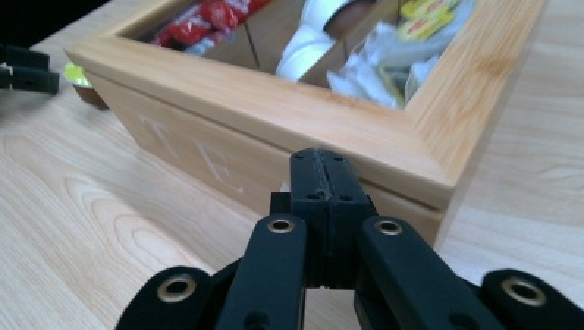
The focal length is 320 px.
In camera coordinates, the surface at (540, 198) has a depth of 0.169 meters.
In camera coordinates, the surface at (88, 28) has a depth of 0.467 meters.
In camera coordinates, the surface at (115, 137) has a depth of 0.279 meters.
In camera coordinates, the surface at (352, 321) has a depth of 0.148 meters.
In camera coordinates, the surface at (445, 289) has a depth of 0.054 meters.
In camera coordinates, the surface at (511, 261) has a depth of 0.151 meters.
